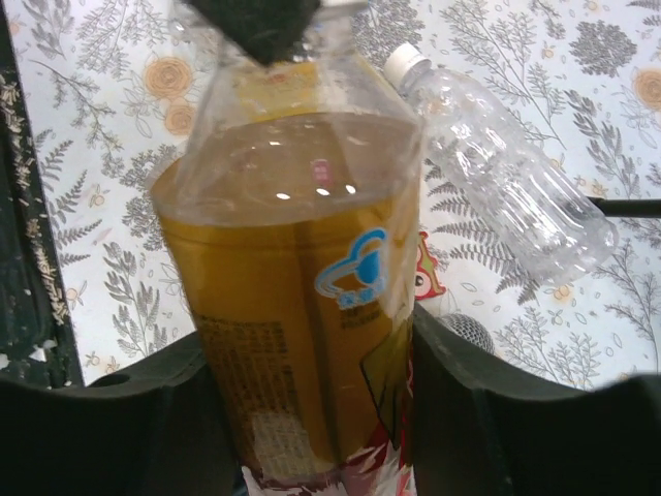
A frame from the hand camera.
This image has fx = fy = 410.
**Range to pixel <498, 239> in cm?**
about 32.2 centimeters

**Am I right that pixel <20, 69> is closer to the camera than pixel <274, 393>, or not? Answer yes or no.**
no

**What's the depth to pixel <380, 239> in cm?**
about 7.0 centimeters

**How far off is pixel <28, 126> from whoever took this picture in cm?**
about 32.7 centimeters

**Let me know the depth of pixel <37, 112>. (Unit: cm)**
about 32.2 centimeters

**If you stretched a string from pixel <274, 393> straight to pixel <37, 112>, how long would it be in cm?**
about 35.5 centimeters

**At what distance from the camera does pixel <80, 324> appear in cm?**
about 29.0 centimeters

**Tell me how far it is between pixel <28, 126> and pixel <498, 239>. (Unit: cm)**
about 39.1 centimeters

